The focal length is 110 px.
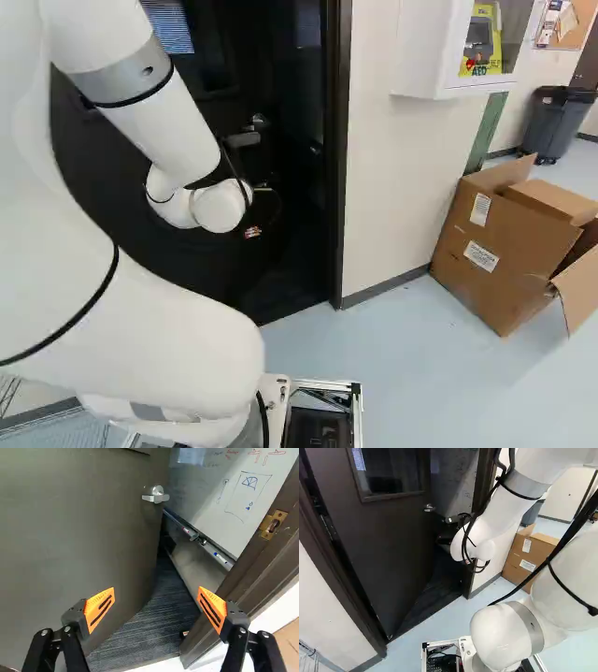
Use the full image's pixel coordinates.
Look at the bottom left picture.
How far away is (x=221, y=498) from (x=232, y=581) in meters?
0.667

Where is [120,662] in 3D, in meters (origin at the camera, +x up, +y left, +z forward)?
(-0.721, 0.244, 0.814)

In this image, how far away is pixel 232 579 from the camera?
383mm

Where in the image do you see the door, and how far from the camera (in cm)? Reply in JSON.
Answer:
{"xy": [84, 542], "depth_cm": 43.4}

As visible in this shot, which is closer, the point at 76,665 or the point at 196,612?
the point at 76,665

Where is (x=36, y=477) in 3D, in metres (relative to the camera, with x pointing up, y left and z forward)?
(0.219, 0.295, 0.265)

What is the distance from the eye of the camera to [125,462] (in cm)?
39.1

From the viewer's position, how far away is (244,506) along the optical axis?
2.014 ft

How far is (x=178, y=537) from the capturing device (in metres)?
1.784

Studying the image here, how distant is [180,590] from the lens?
138.3cm

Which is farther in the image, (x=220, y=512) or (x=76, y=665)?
(x=220, y=512)

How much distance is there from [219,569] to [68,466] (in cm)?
110.8

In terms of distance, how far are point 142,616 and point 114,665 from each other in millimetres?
407

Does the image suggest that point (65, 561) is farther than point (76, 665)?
Yes

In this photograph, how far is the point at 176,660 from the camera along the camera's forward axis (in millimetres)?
843

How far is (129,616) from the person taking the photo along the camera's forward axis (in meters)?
1.022

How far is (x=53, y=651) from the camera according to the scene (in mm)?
100

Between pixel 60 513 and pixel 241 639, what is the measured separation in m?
0.492
